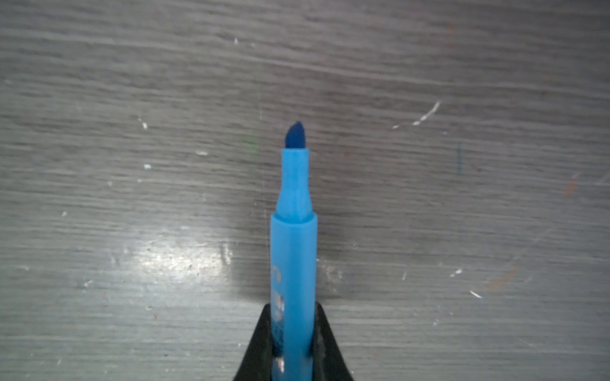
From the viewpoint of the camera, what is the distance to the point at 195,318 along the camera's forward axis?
0.101 metres

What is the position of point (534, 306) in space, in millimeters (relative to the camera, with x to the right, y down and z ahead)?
(125, 55, 110)

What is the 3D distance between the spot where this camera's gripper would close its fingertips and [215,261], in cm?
3.9

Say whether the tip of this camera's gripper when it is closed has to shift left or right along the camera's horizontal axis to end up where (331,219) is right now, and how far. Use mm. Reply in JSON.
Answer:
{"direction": "right", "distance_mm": 18}

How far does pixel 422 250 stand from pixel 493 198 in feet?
0.120

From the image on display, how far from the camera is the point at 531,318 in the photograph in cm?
11.2

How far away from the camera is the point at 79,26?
0.070m

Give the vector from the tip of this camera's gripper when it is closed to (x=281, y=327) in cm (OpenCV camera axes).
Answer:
(-0.2, -0.7, -2.1)

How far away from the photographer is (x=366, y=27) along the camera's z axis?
7.4 centimetres

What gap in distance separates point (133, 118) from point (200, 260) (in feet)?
0.191

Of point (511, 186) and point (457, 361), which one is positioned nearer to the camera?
point (511, 186)

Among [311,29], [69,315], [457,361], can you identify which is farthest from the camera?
[457,361]

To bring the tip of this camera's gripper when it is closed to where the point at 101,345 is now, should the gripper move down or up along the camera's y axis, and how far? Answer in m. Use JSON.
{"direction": "down", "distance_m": 0.019}

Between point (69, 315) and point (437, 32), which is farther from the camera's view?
point (69, 315)

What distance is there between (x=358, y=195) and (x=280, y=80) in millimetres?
52

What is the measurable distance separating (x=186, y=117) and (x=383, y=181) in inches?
3.17

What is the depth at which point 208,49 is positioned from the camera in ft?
0.240

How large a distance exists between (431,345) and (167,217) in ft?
0.475

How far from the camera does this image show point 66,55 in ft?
0.234

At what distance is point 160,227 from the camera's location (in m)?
0.089

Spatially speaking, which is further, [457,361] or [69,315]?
[457,361]

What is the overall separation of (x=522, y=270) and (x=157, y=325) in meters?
0.178

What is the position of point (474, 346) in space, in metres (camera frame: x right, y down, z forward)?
(0.099, 0.078, 0.115)

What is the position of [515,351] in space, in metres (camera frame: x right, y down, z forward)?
(0.124, 0.082, 0.118)

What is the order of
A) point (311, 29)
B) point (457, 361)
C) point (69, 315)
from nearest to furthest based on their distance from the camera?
point (311, 29) → point (69, 315) → point (457, 361)

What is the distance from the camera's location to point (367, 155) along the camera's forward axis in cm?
8.6

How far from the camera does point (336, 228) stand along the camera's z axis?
0.093m
